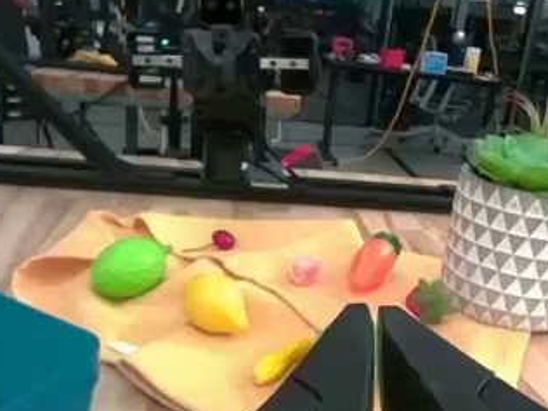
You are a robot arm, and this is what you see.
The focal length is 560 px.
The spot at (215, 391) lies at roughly 361 mm from the camera.
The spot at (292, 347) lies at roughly 403 mm from the camera.
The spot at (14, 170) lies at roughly 750 mm from the camera.
